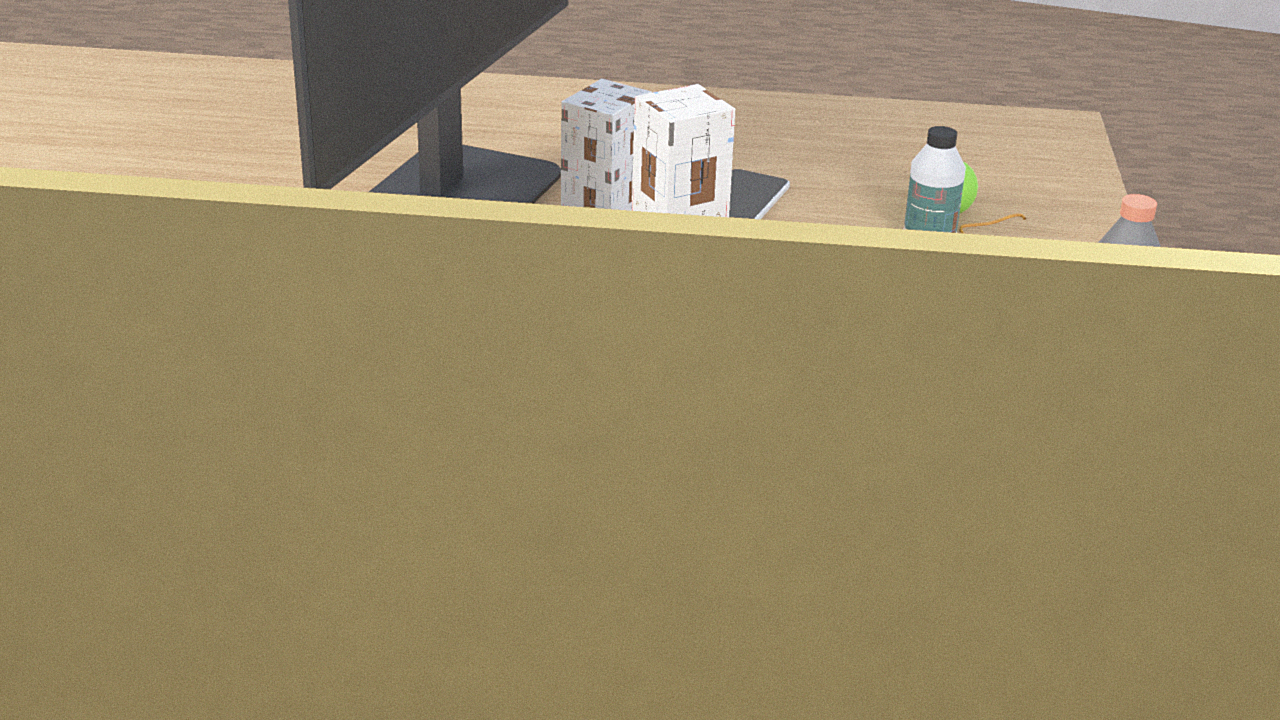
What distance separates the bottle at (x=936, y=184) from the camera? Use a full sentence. The estimated depth of the bottle at (x=936, y=184) from the camera is 1.74 meters.
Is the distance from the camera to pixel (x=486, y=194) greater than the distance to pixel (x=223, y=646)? Yes
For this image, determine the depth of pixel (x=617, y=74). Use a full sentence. From the lens, pixel (x=617, y=74) is about 3.90 meters away.
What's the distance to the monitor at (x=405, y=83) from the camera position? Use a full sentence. The z-distance from the camera to the monitor at (x=405, y=83) is 1.68 meters.
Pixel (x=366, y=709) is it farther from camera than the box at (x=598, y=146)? No
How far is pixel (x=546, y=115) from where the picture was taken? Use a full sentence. The camera depth at pixel (x=546, y=115) is 2.06 meters.
